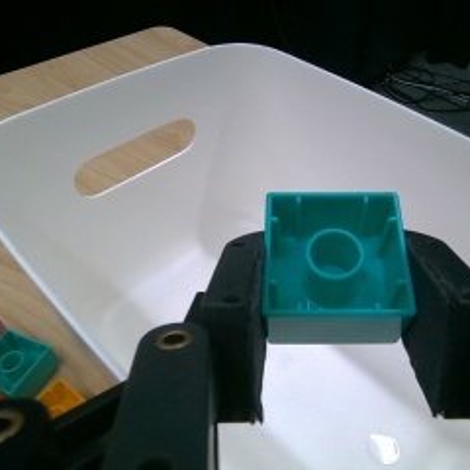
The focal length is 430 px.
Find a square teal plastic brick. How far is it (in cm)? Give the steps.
Pixel: (339, 300)
Opposite edges: (338, 192), (338, 341)
Size in pixels = 341 − 192 = 149 px
Actual size ≈ 3.5 cm
Depth = focal length × actual size ÷ size in pixels = 430 × 3.5 ÷ 149 = 10.1 cm
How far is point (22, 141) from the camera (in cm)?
19.6
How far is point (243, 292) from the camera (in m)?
0.076
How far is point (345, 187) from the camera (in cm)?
27.8
